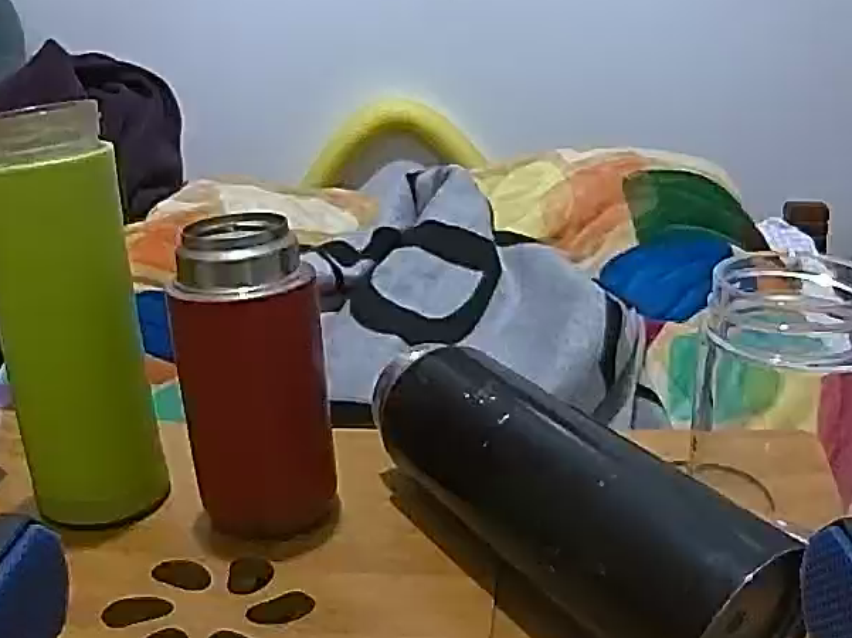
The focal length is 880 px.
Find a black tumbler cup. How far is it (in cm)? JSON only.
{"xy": [686, 584], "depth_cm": 23.1}
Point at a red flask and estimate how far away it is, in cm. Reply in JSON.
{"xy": [245, 297], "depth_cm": 32.1}
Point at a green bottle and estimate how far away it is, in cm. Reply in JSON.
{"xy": [48, 207], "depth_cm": 32.2}
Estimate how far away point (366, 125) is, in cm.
188.9
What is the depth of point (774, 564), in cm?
22.7
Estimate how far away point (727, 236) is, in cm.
94.2
